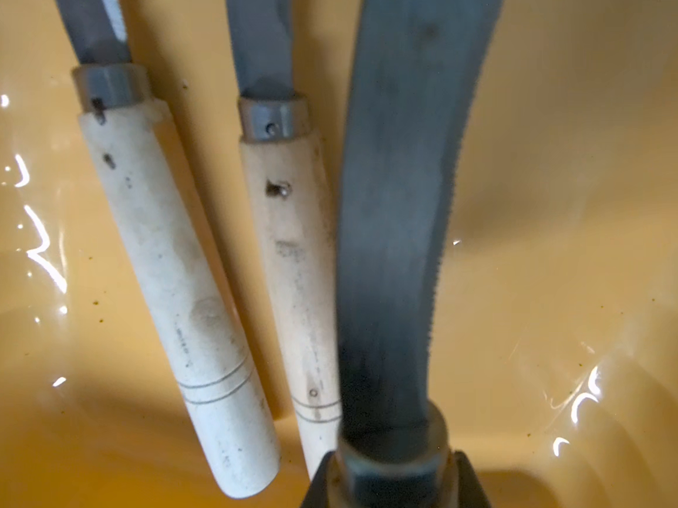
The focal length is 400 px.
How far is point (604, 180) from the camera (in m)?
0.115
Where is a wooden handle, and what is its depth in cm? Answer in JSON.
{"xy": [194, 319], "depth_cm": 11.8}
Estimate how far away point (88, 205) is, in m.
0.128
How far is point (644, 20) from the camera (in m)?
0.098
